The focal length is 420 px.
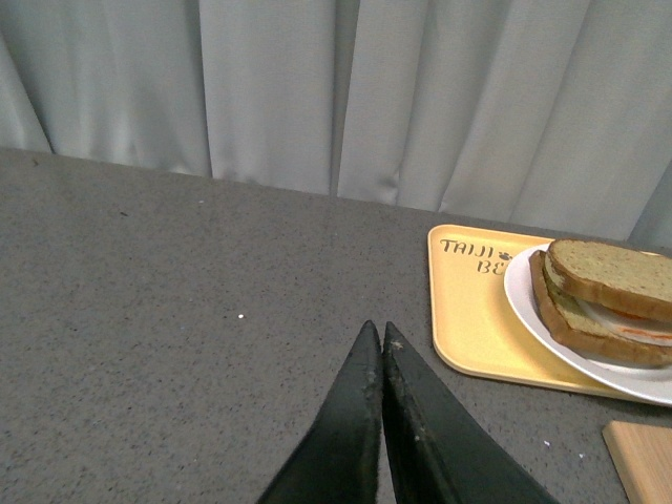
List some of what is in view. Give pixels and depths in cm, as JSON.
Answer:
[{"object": "plate", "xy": [524, 305], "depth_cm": 39.8}]

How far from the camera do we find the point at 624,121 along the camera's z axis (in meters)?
0.473

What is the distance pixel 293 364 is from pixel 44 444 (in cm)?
18.2

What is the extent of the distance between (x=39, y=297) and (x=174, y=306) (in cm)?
12.8

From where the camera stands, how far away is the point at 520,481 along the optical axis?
57 millimetres

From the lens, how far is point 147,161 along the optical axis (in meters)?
0.609

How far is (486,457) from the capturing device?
0.198ft

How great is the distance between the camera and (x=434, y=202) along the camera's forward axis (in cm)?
57.2

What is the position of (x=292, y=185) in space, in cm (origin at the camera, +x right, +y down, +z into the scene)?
(-6.1, -10.2, 59.1)

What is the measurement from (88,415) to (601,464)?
1.239 feet

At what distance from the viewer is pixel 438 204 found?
57.4 cm

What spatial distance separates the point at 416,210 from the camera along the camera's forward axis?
22.92 inches

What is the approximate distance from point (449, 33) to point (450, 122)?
0.321ft

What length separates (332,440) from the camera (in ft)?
0.207

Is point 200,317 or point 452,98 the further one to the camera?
point 452,98

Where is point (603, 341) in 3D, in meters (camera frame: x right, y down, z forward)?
(0.226, 0.071, 0.351)

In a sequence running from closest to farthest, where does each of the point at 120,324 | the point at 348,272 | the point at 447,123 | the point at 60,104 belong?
the point at 120,324 < the point at 348,272 < the point at 447,123 < the point at 60,104

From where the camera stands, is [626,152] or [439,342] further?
[626,152]
